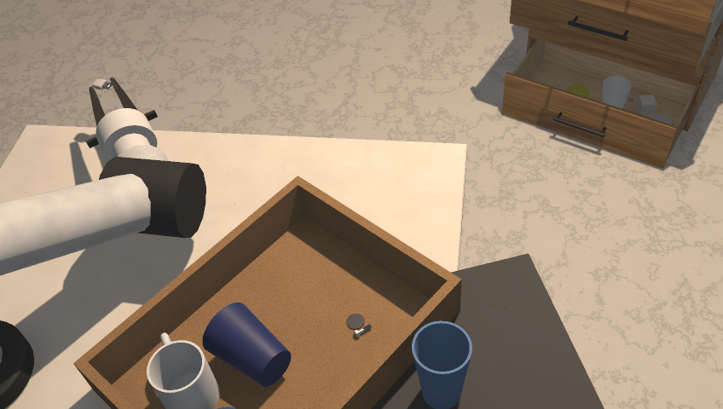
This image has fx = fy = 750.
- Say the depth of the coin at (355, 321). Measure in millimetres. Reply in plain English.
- Seen from the camera, the coin at (355, 321) lies at a depth of 1026 millimetres.
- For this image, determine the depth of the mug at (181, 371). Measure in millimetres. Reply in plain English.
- In camera coordinates, the mug at (181, 371) has a depth of 982 millimetres.
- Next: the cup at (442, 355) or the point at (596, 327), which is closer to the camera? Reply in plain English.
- In this photo, of the cup at (442, 355) and the point at (596, 327), the one closer to the camera is the cup at (442, 355).
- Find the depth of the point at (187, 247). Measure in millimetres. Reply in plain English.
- The depth of the point at (187, 247) is 1141 millimetres.
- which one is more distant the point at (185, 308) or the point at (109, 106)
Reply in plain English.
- As for the point at (185, 308) and the point at (109, 106), the farther away is the point at (109, 106).
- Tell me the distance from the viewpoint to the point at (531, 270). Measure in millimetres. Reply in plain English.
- The range from the camera to the point at (531, 270) is 1064 millimetres.
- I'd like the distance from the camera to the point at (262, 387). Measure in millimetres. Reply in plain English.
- The point at (262, 387) sits 975 millimetres from the camera.
